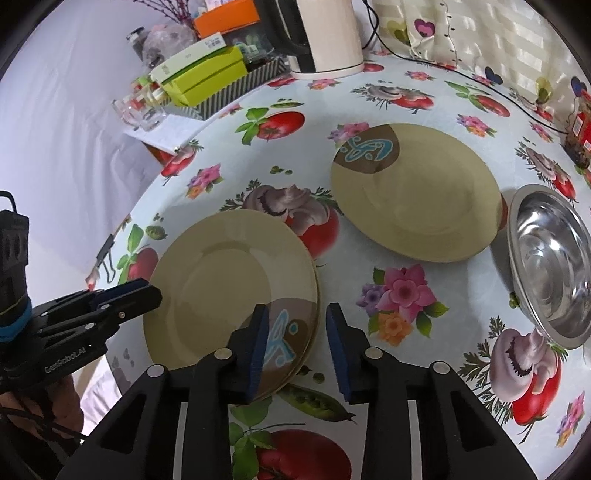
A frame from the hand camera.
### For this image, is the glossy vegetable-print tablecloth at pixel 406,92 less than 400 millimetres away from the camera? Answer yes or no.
yes

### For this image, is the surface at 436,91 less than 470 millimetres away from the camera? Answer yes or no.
yes

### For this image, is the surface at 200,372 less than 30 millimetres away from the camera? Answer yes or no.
no

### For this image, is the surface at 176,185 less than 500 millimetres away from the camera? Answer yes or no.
yes

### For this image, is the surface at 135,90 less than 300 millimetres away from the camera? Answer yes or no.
no

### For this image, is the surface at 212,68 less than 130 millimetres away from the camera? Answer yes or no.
no

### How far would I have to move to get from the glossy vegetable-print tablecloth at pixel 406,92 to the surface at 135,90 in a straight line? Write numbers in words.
nine hundred fifty-seven millimetres

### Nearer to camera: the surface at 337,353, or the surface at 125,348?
the surface at 337,353

